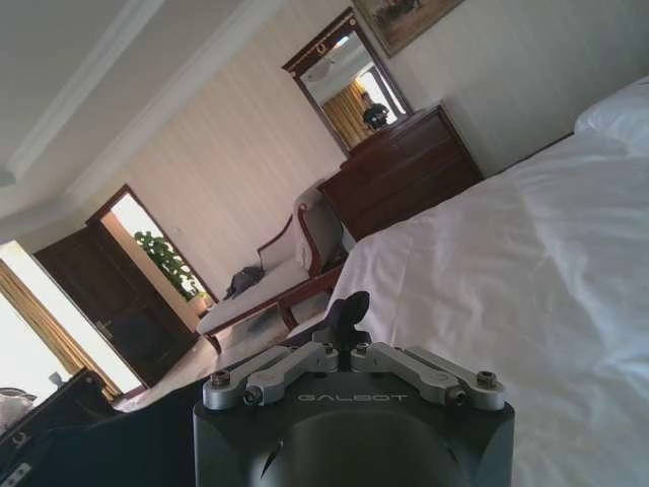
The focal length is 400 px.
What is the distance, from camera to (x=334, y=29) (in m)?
3.240

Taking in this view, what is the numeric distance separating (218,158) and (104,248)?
6.883ft

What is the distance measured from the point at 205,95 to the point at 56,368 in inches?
129.20

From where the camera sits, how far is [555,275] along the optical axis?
780 millimetres

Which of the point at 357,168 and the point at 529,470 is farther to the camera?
the point at 357,168

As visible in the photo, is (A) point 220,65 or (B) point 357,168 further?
(A) point 220,65

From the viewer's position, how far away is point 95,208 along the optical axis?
482.3 centimetres

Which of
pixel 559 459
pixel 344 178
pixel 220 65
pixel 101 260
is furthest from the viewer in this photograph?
pixel 101 260

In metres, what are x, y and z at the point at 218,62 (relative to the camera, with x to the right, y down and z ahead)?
(-0.949, -1.729, 3.693)

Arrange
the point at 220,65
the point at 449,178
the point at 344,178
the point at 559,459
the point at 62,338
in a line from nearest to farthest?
the point at 559,459, the point at 449,178, the point at 344,178, the point at 220,65, the point at 62,338

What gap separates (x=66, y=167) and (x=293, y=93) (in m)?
2.529

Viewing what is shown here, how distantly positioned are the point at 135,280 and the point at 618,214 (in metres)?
5.207

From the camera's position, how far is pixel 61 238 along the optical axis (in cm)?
462.5

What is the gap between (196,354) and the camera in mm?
4715

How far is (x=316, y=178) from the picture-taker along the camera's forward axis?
3860 mm

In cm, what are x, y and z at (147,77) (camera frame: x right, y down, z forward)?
(-153.5, -151.1, 350.9)

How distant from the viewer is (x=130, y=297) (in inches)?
193.60

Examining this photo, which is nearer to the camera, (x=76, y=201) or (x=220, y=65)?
(x=220, y=65)

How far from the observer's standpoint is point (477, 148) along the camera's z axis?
3.338 meters

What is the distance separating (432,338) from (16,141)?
378.1 cm

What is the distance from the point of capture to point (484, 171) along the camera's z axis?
3.391 m

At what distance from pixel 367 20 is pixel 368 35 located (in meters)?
0.104

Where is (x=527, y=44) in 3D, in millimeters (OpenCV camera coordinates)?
(1568, -1532, 2964)
